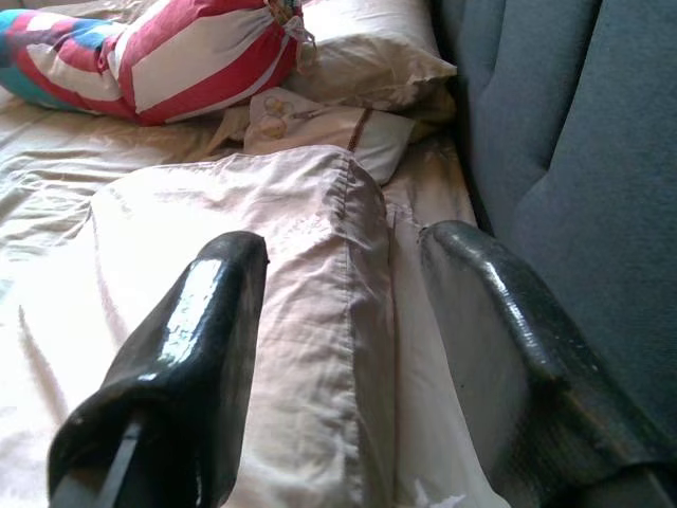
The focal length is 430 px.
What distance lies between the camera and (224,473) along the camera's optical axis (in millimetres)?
67

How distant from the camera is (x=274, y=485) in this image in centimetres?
23.8

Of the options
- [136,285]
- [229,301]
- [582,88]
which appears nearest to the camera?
[229,301]

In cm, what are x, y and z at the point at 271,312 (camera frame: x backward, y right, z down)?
(-34.9, -5.5, 5.2)

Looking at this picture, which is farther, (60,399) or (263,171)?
(263,171)

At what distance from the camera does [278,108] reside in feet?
2.384

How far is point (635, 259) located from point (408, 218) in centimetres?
39.8

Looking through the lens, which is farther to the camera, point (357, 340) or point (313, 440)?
point (357, 340)

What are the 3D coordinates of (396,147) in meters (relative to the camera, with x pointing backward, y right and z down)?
(-0.715, 0.097, -0.170)

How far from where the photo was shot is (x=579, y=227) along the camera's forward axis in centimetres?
30.8

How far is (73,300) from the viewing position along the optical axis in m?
0.398

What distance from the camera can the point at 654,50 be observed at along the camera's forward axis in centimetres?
23.3

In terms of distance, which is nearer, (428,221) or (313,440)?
(313,440)

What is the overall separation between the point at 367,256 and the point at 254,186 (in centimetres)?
16.1

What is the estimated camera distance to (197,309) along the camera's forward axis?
64 mm

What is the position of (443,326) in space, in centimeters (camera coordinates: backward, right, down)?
(-9.3, 2.3, 1.7)

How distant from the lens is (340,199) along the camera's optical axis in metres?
0.469

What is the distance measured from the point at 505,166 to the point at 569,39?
6.87 inches

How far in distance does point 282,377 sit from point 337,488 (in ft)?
0.264

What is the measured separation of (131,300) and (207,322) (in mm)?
355

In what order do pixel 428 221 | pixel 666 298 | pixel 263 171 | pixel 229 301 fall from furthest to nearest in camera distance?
pixel 428 221
pixel 263 171
pixel 666 298
pixel 229 301

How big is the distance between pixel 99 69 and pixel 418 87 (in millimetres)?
637

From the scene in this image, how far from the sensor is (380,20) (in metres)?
0.733
